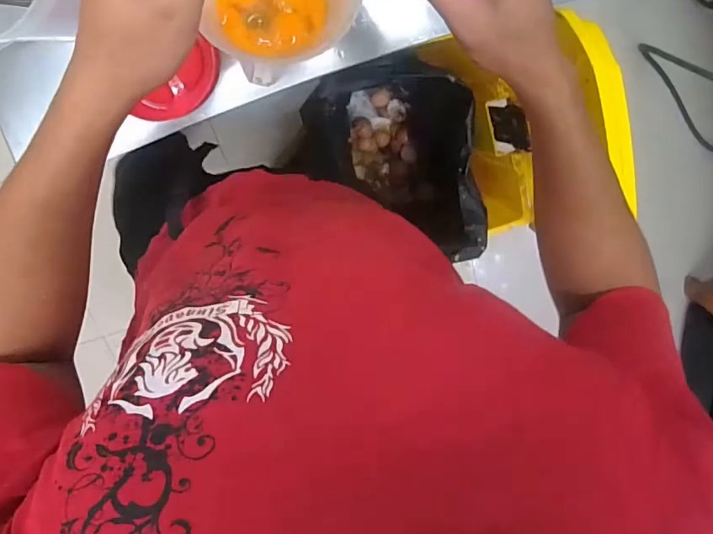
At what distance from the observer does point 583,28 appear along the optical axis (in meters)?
0.57

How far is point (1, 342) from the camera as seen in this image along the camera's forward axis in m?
0.29

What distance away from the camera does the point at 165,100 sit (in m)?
0.56

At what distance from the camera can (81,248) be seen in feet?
1.05

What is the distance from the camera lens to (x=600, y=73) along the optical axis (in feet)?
1.87

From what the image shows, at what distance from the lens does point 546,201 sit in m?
0.41

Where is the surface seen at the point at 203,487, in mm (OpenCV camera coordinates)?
(-58, 90, 191)

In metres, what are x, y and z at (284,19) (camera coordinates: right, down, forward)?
(-0.064, -0.250, 0.483)

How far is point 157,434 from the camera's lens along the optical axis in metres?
0.21

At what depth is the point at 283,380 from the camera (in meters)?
0.24

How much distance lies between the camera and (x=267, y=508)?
7.34 inches

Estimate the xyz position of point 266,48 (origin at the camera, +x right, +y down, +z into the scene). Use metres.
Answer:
(-0.084, -0.219, 0.483)
